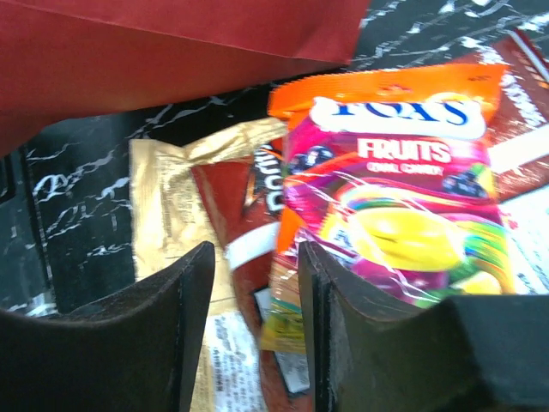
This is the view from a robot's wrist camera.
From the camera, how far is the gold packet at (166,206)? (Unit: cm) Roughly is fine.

Relative to the camera, the gold packet at (166,206) sits at a depth of 23 centimetres.

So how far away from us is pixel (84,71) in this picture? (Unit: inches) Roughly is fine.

Seen from the camera, pixel (84,71) lies at a depth of 6 inches.

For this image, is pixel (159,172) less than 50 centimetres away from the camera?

Yep.

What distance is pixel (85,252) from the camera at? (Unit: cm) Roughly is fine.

From where the picture was taken, pixel (85,252) is about 30 centimetres away.

